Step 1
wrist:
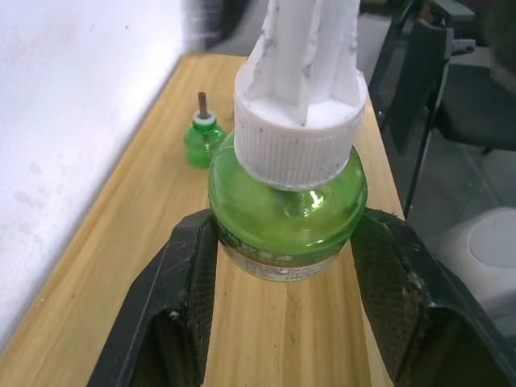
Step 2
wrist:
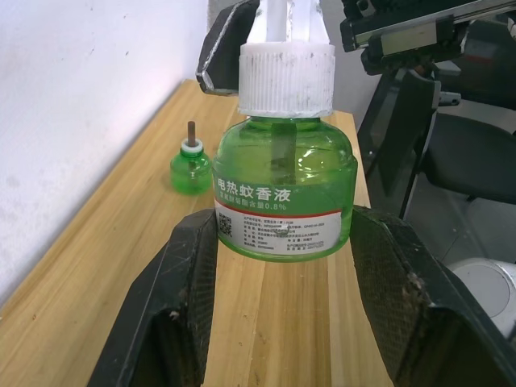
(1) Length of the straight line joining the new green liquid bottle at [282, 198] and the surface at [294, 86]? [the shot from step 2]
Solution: The straight-line distance between the new green liquid bottle at [282, 198] and the surface at [294, 86] is 27 mm.
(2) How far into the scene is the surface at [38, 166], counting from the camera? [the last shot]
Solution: The camera depth at the surface at [38, 166] is 248 mm.
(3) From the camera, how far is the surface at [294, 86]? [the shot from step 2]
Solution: The camera sees the surface at [294, 86] at a depth of 75 mm.
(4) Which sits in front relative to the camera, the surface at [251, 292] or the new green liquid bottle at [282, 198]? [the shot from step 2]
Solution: Between the surface at [251, 292] and the new green liquid bottle at [282, 198], the one that comes first in depth is the new green liquid bottle at [282, 198].
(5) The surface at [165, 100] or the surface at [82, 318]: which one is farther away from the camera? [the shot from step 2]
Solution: Of the two, the surface at [165, 100] and the surface at [82, 318], the farther is the surface at [165, 100].
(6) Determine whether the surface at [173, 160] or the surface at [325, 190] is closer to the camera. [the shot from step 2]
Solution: Between the surface at [173, 160] and the surface at [325, 190], the one closer to the camera is the surface at [325, 190].
